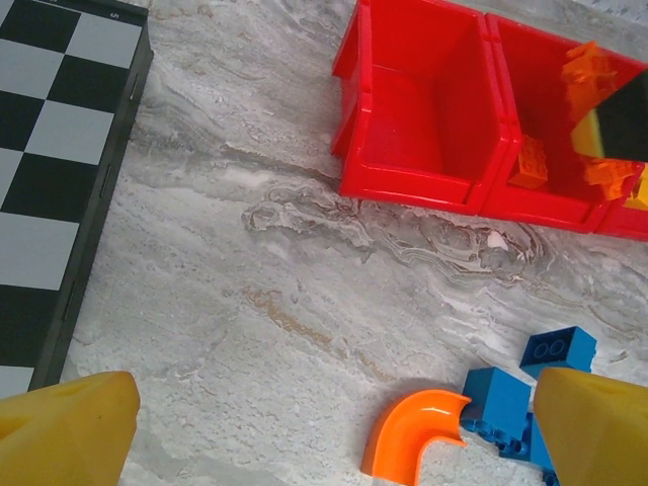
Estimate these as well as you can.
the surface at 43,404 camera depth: 7.3cm
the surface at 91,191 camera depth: 23.4cm
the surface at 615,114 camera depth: 26.5cm
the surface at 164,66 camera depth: 32.9cm
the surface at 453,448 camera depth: 27.9cm
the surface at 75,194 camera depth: 23.0cm
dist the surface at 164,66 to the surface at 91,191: 15.2cm
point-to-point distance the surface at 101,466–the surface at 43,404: 1.9cm
